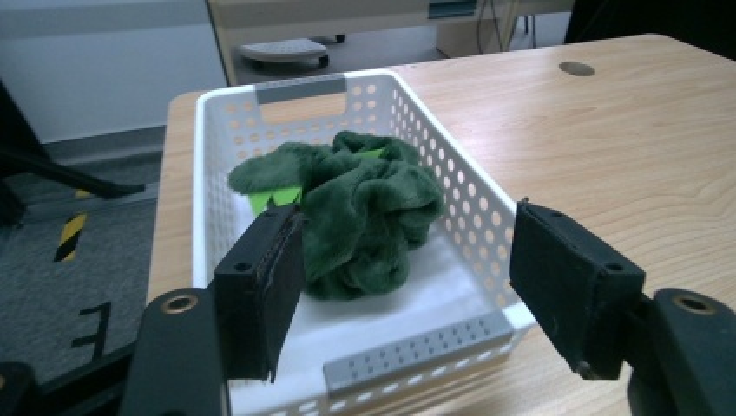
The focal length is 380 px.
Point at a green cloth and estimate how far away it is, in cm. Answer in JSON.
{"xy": [372, 195], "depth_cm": 21.6}
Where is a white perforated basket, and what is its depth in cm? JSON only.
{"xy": [377, 351], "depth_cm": 15.1}
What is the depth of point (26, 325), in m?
0.906
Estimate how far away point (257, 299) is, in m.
0.071
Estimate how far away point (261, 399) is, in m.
0.139
